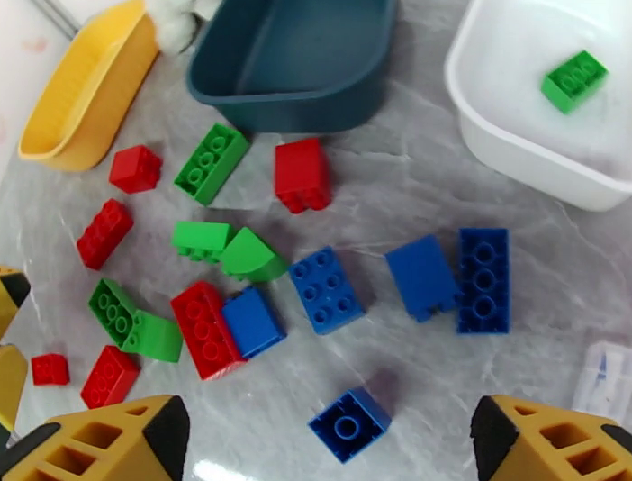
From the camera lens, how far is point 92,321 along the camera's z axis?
310 millimetres

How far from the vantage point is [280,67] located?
12.86 inches

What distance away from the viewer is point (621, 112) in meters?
0.220

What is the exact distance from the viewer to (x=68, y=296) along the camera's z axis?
1.080 ft

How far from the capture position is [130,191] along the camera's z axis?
334 millimetres

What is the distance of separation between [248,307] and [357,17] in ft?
0.930

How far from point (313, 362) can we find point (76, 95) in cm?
48.2

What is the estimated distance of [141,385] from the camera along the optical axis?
0.900 ft

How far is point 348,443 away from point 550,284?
0.160 m

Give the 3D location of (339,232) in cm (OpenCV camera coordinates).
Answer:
(1.7, -0.5, 26.5)

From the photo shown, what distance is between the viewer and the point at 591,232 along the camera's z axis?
210 mm

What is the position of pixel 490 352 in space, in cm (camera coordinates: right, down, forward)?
(10.8, 7.1, 21.2)

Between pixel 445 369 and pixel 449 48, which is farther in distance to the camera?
pixel 449 48

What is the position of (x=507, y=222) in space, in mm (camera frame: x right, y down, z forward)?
(128, -12, 232)

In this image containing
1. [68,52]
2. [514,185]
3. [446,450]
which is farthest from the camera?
[68,52]

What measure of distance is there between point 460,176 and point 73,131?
1.168 feet

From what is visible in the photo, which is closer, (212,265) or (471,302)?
(471,302)

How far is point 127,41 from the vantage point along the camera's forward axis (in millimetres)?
337

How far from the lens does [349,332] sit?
0.242 meters

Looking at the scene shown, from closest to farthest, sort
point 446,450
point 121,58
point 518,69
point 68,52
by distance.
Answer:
point 446,450
point 518,69
point 121,58
point 68,52

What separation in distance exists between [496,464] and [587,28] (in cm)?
38.3

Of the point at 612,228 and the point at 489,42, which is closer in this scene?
the point at 612,228

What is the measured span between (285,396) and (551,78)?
0.305 m
